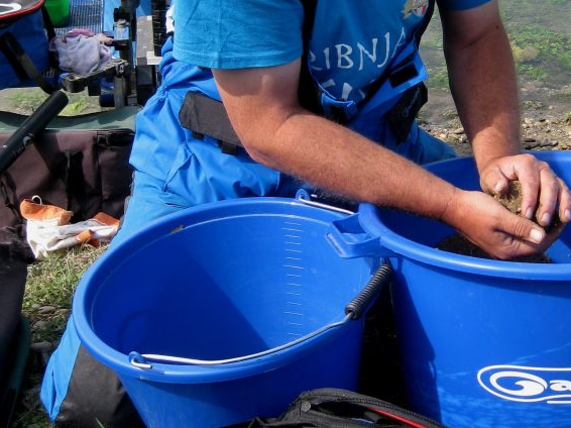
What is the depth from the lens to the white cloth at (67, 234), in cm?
347.5
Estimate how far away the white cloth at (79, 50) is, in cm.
402.7
